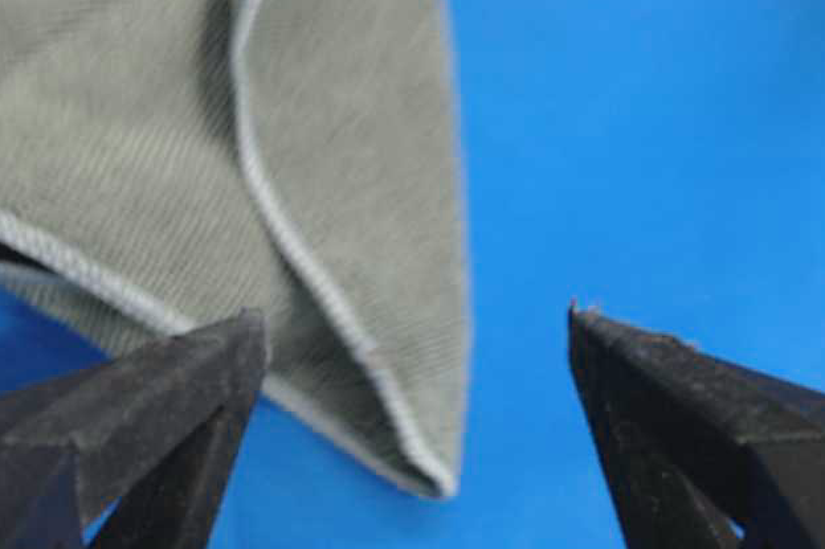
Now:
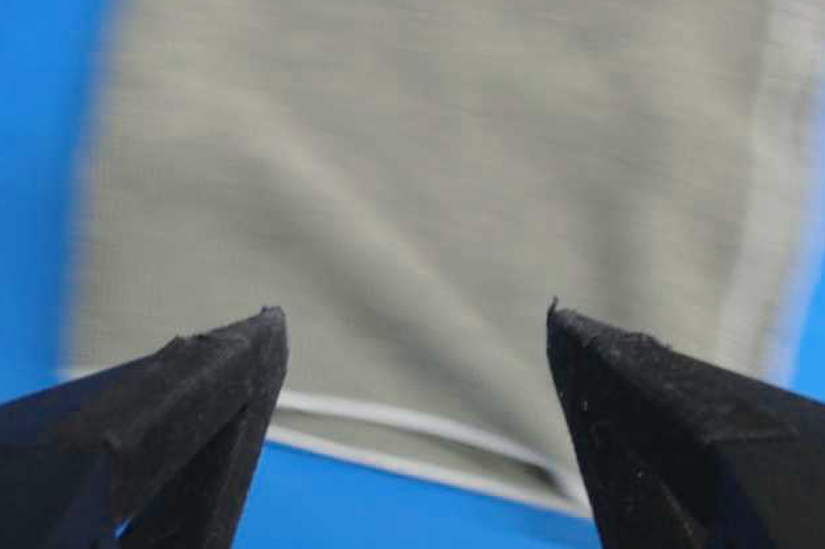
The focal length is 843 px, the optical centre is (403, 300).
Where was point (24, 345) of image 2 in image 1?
out of view
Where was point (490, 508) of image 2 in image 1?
out of view
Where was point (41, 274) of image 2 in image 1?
out of view
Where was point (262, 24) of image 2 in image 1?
out of view
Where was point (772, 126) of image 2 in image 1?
out of view
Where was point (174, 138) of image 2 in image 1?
out of view
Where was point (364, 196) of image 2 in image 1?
out of view
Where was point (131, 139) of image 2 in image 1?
out of view
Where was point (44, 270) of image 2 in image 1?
out of view
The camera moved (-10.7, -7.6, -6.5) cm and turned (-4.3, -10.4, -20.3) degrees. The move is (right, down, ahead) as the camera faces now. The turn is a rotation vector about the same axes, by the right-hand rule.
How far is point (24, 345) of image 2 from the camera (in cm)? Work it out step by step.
In image 1: out of view, so can't triangulate
Depth ≈ 26.9 cm
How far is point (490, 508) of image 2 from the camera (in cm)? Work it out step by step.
In image 1: out of view, so can't triangulate
Depth ≈ 28.4 cm
